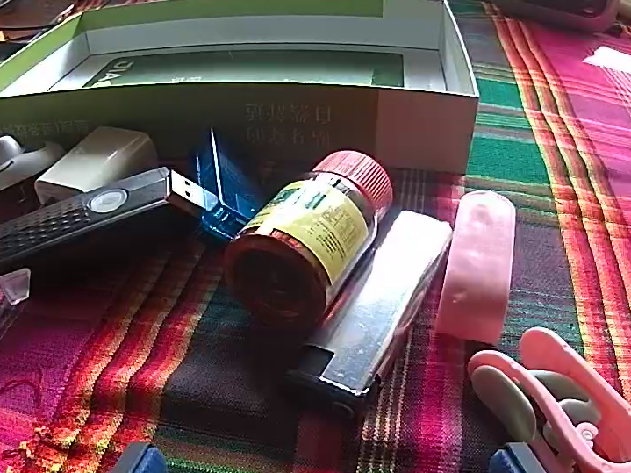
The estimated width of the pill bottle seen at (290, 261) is 2.9 cm.
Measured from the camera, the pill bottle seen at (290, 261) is 13.5 cm away.
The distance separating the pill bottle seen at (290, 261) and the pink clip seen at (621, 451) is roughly 9.4 cm.
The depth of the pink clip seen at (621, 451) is 11.1 cm.
